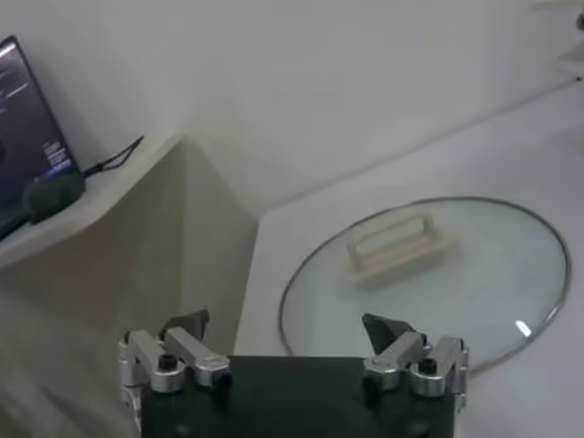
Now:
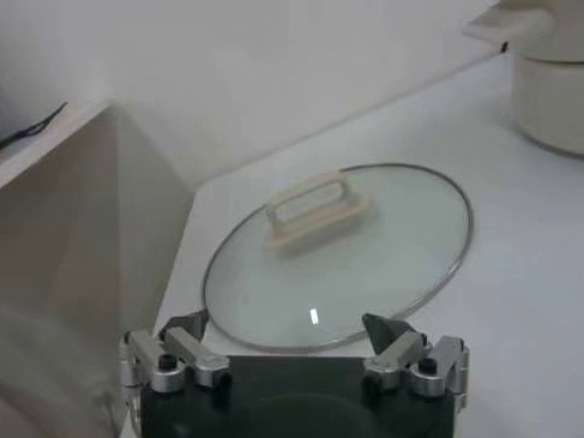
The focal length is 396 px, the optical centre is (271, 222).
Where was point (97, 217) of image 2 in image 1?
[164, 243]
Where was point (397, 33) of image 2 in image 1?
[465, 63]
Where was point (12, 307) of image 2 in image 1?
[81, 327]
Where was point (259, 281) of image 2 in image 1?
[339, 314]
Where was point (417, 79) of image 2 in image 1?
[486, 108]
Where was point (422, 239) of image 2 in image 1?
[513, 277]
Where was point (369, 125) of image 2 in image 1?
[437, 155]
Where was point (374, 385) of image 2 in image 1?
on the gripper
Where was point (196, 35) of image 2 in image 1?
[265, 71]
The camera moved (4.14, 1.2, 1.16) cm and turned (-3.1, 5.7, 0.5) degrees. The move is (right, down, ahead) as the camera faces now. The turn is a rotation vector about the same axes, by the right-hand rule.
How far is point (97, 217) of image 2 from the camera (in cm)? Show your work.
Match in image 1: (164, 243)
Lens distortion: small
Corrected for the turn = (164, 243) rotated by (3.1, -5.7, -0.5) degrees = (121, 223)
Disparity in x = 121 - 97 = 24 px
Pixels from centre = 121 - 271 = -150 px
Depth = (focal length * move right - pixels from centre * move ahead) / disparity = (396 * 4.14 - (-150) * 1.16) / 24 = (1639.44 - (-174)) / 24 = 1813.44 / 24 = 75.6 cm
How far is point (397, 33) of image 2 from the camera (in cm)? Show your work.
Match in image 1: (465, 63)
Lens distortion: small
Corrected for the turn = (465, 63) rotated by (3.1, -5.7, -0.5) degrees = (421, 43)
Disparity in x = 421 - 397 = 24 px
Pixels from centre = 421 - 271 = 150 px
Depth = (focal length * move right - pixels from centre * move ahead) / disparity = (396 * 4.14 - 150 * 1.16) / 24 = (1639.44 - 174) / 24 = 1465.44 / 24 = 61.1 cm
